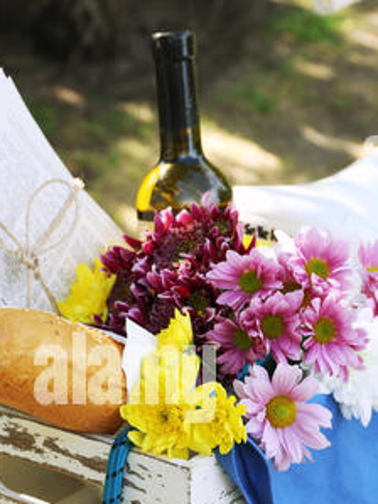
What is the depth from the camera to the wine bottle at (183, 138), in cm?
141.1
